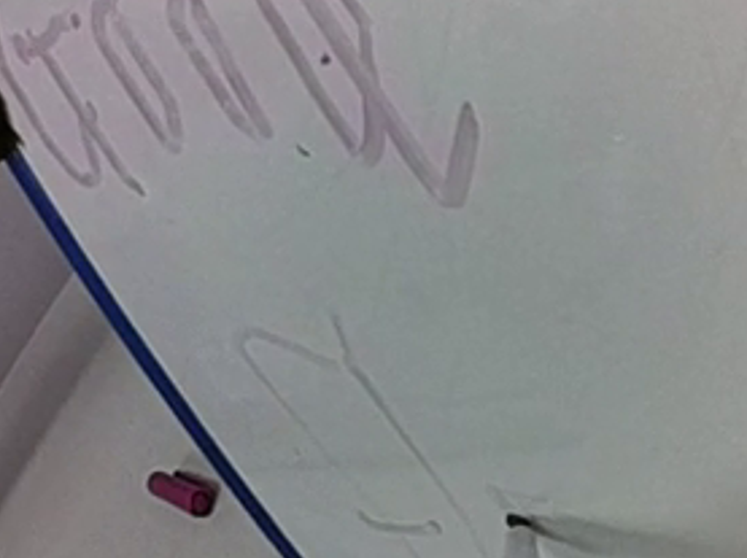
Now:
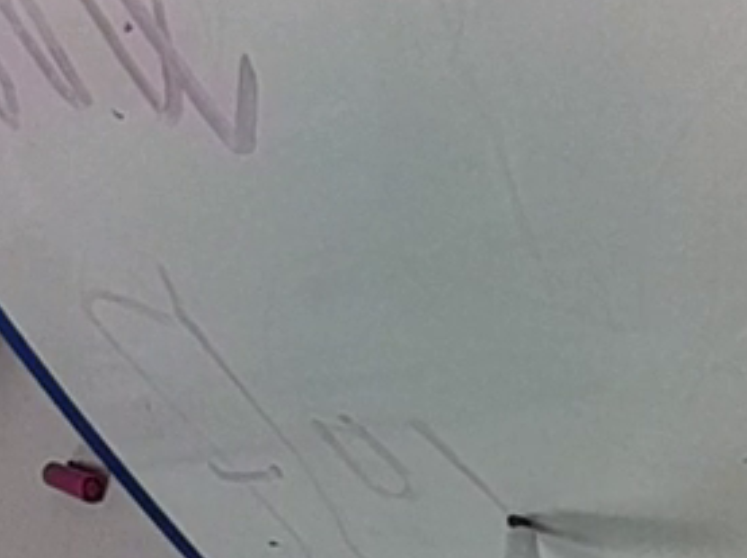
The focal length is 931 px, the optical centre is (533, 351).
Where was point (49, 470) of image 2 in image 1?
[155, 479]
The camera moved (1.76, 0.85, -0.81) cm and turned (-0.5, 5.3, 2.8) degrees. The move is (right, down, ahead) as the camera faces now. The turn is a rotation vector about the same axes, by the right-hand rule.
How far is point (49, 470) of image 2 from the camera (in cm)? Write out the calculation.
Same point in image 1: (155, 479)
Lens distortion: too large to triangulate
Estimated depth ≈ 36.0 cm
